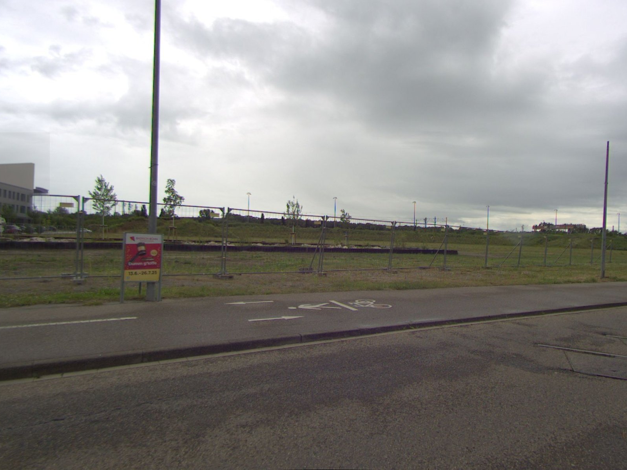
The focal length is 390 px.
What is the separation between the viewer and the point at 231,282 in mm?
9936

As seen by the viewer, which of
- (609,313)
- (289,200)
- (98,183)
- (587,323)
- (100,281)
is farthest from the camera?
(289,200)

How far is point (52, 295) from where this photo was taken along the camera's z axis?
24.8 feet

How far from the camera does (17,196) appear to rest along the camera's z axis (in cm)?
874

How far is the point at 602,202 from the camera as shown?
15229mm

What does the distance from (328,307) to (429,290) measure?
12.2 feet

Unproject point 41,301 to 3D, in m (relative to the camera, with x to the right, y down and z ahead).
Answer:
(-4.75, 1.13, 6.96)

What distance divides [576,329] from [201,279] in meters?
8.72

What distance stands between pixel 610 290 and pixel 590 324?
5.58 m

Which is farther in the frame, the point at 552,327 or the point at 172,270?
the point at 172,270

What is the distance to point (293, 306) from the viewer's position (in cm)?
738

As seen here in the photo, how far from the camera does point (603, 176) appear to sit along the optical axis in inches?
601

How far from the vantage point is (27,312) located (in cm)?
636

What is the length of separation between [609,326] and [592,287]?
605cm

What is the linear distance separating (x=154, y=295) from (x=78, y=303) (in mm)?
1284

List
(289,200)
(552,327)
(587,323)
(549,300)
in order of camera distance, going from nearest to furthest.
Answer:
(552,327), (587,323), (549,300), (289,200)

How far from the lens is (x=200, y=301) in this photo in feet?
24.6

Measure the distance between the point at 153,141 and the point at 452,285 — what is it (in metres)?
8.58

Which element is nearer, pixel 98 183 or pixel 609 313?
pixel 609 313

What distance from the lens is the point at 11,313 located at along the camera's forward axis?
20.7 feet

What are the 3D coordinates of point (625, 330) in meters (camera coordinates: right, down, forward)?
(5.49, 1.61, 6.54)

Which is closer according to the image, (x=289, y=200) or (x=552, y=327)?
(x=552, y=327)

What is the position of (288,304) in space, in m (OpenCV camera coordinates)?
(-0.48, 1.30, 7.46)
